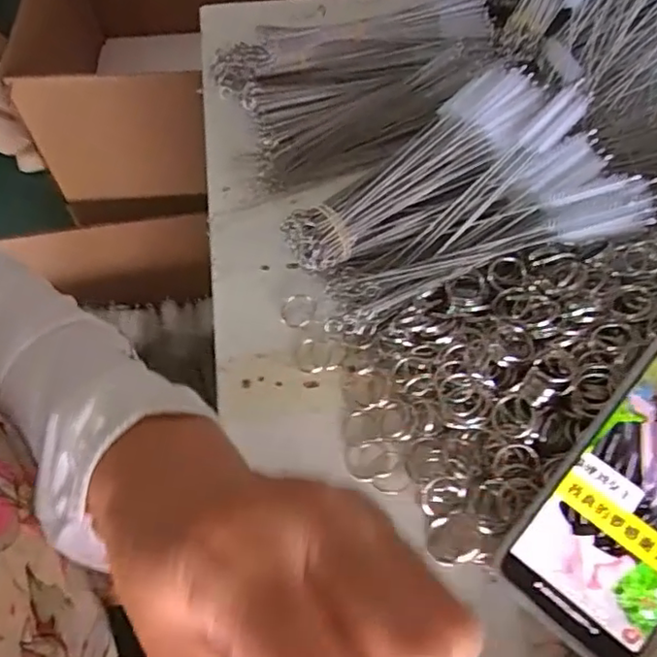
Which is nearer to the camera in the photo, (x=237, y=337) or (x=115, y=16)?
(x=237, y=337)

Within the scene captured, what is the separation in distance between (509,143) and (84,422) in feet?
1.104

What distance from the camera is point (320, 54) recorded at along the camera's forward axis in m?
0.529

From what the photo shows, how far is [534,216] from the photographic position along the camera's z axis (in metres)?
0.397

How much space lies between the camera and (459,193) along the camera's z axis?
421 millimetres

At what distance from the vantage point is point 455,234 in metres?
0.408

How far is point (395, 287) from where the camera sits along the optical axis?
0.395 meters

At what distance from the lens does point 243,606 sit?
0.131m

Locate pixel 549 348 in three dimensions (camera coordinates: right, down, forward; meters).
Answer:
(0.128, 0.012, 0.352)

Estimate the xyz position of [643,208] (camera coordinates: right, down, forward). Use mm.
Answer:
(203, -78, 390)

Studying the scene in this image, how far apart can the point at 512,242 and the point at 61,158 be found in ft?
2.069

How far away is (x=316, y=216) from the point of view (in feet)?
1.324

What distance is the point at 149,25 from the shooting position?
106.1 centimetres

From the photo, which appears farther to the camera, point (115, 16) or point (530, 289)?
point (115, 16)

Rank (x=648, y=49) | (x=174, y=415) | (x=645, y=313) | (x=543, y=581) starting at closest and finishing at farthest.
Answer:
1. (x=174, y=415)
2. (x=543, y=581)
3. (x=645, y=313)
4. (x=648, y=49)

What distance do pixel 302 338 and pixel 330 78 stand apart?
0.260 meters

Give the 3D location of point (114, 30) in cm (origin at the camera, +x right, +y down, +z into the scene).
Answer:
(-37.4, -52.3, 107.6)

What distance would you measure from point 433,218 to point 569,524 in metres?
0.214

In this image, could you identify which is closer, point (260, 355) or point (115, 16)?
point (260, 355)

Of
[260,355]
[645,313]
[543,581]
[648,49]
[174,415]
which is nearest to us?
[174,415]

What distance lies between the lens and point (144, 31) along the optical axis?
1075mm

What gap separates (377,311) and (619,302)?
0.476ft

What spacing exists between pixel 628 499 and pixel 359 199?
0.783ft
